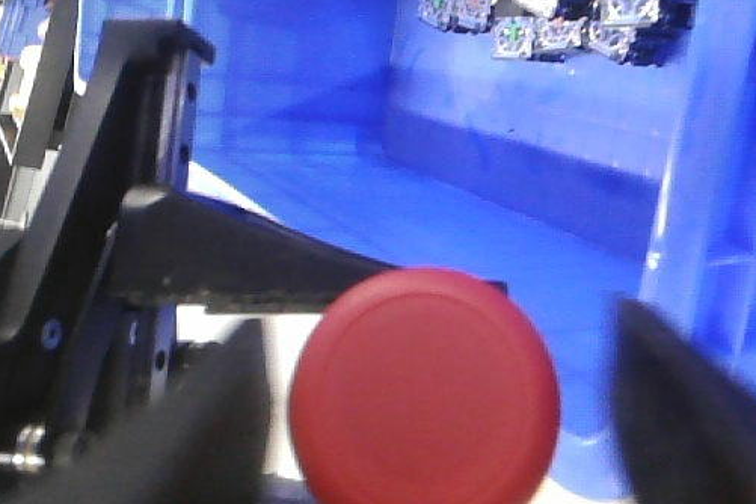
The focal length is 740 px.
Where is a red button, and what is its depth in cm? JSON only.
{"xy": [424, 403], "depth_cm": 10.1}
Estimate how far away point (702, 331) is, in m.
0.17
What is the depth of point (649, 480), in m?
0.10
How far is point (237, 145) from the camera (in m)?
0.54
